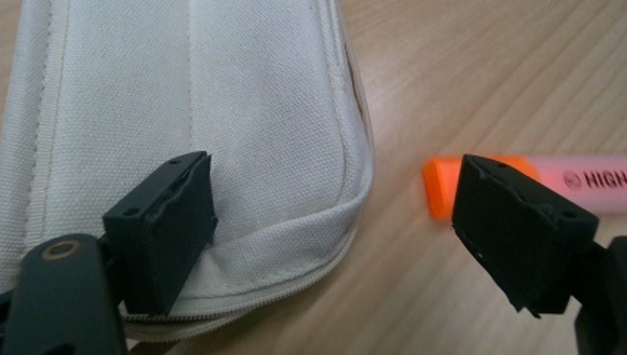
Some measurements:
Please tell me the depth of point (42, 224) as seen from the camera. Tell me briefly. Roughly 92mm from the viewpoint.
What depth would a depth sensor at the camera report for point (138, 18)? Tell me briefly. About 127mm.
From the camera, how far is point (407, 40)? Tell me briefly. About 159mm from the camera.
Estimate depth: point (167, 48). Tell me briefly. 128mm, roughly.
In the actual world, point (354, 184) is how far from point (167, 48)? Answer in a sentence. It comes to 94mm.
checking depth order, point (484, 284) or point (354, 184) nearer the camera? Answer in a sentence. Point (354, 184) is closer.
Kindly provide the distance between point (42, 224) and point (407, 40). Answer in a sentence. My estimate is 164mm.
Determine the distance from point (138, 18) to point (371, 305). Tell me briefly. About 142mm, straight-line.
